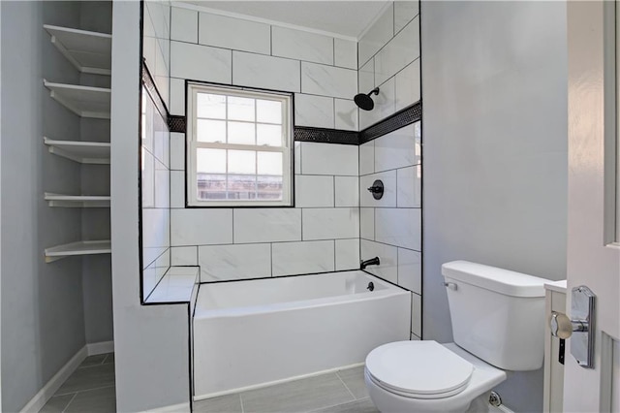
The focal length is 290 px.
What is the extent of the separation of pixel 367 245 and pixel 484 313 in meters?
1.45

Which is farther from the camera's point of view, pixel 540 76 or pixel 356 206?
pixel 356 206

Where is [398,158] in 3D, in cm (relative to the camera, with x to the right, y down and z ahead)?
(70, -38, 229)

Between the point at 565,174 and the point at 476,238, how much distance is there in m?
0.54

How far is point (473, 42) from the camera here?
1670 mm

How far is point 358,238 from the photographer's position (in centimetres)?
291

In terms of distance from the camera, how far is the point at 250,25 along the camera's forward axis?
2.55 meters

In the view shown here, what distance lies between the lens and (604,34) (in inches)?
19.1

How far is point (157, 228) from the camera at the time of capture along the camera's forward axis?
1.88 m

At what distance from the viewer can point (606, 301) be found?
19.0 inches

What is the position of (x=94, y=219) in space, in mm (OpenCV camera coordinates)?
(-1608, 98, 2174)

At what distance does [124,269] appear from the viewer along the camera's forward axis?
1.47 metres

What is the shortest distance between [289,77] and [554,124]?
6.74 ft

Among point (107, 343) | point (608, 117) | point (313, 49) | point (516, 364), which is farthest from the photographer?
point (313, 49)

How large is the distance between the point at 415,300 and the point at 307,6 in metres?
2.48

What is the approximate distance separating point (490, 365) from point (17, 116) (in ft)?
8.35

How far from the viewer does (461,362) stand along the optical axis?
129cm

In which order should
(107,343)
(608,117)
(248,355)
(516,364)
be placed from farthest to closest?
1. (107,343)
2. (248,355)
3. (516,364)
4. (608,117)

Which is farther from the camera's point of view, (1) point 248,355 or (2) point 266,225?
(2) point 266,225

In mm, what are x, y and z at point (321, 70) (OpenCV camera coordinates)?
(106, -1290, 2762)

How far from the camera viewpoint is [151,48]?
5.67 feet

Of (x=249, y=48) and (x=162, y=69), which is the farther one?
(x=249, y=48)

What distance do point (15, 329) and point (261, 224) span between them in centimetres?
161
